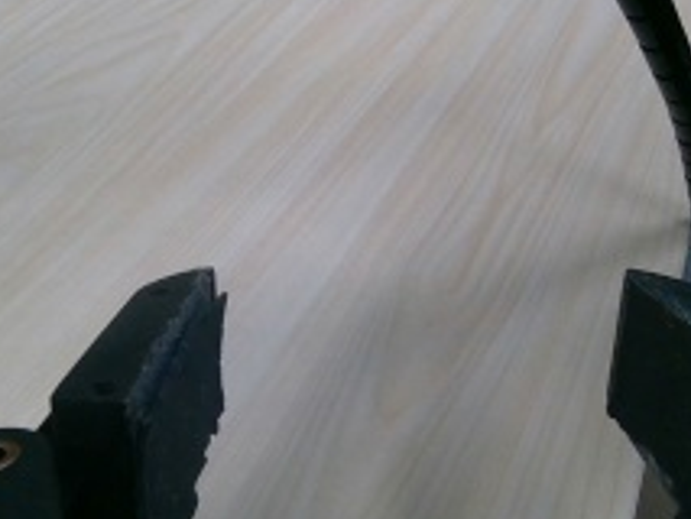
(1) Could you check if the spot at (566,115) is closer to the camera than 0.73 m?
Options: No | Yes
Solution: Yes
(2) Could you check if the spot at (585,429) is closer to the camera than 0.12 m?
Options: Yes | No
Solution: No
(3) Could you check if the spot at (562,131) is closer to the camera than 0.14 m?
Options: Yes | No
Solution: No
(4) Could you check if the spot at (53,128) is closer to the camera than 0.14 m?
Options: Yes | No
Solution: No
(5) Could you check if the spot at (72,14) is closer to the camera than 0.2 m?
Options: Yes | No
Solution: No
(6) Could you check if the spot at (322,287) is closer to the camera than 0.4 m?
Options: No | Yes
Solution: Yes
